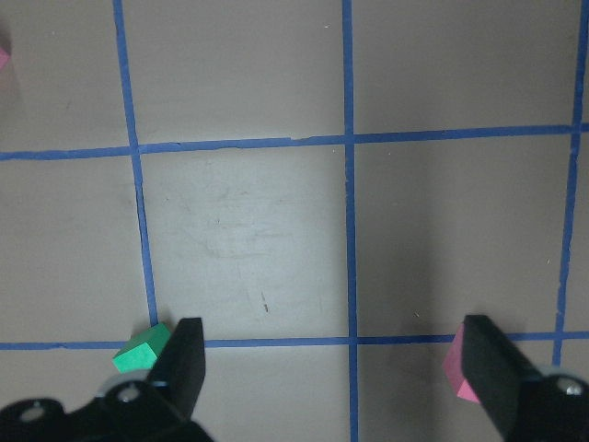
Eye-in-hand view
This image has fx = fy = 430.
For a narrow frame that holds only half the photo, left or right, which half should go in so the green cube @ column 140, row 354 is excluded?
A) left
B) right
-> B
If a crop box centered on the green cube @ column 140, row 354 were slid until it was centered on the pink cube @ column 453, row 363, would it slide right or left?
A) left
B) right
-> B
